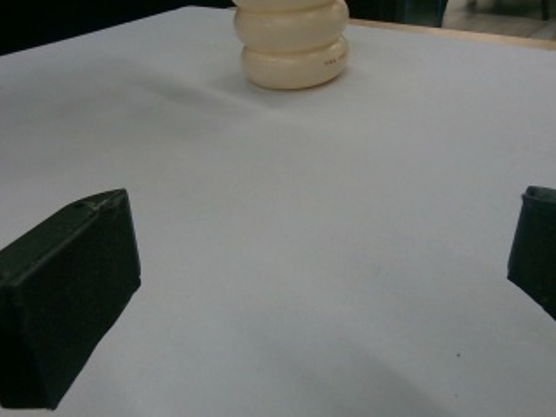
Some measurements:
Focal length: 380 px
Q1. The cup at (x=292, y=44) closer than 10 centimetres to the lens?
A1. No.

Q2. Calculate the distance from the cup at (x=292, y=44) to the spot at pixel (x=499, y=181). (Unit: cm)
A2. 19.6 centimetres.

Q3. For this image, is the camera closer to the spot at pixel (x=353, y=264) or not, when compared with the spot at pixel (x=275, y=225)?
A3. Yes.

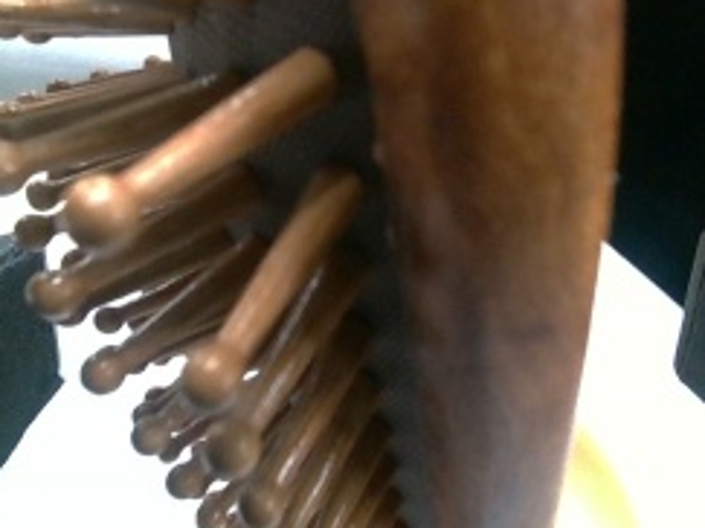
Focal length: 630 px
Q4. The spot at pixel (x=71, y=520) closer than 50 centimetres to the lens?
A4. Yes.

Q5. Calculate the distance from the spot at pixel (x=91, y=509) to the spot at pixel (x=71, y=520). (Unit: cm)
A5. 0.7 centimetres.

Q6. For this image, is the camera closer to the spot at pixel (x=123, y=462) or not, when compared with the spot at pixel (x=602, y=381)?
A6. Yes.

